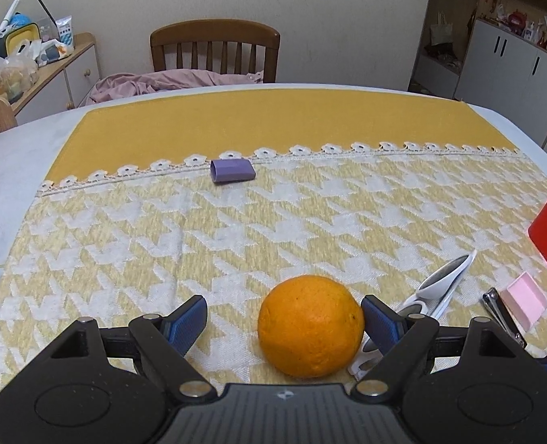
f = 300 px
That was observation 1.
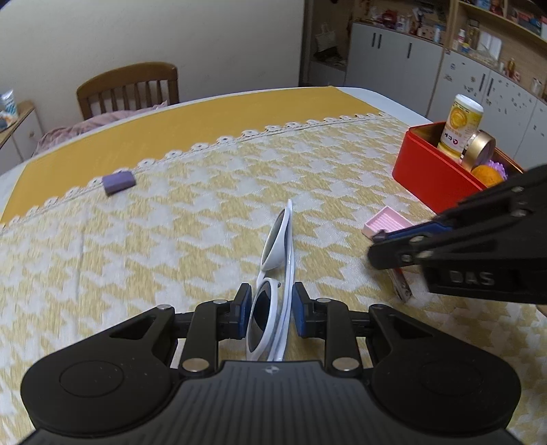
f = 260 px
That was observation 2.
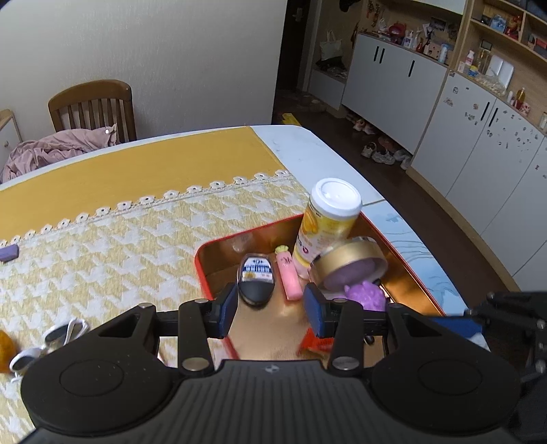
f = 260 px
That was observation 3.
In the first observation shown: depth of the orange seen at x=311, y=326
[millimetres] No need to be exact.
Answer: 127mm
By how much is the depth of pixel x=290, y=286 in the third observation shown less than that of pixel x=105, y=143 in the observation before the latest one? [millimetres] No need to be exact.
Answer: 70mm
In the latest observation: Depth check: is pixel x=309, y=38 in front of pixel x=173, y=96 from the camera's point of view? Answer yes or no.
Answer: no
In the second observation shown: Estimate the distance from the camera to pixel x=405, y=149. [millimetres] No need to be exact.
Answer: 250mm
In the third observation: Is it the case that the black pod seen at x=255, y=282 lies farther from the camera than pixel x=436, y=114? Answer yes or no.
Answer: no
